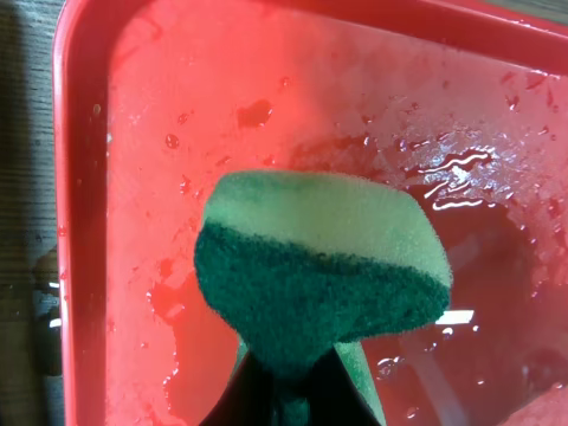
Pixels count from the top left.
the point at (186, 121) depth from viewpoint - 0.146 m.
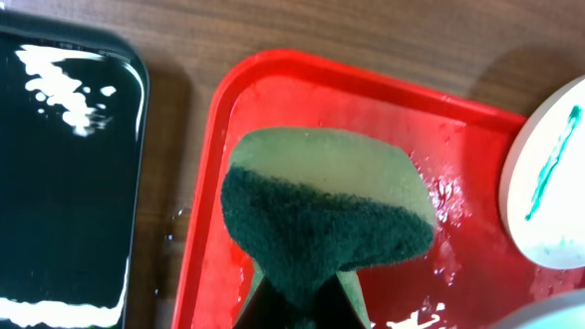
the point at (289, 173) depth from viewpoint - 0.071 m.
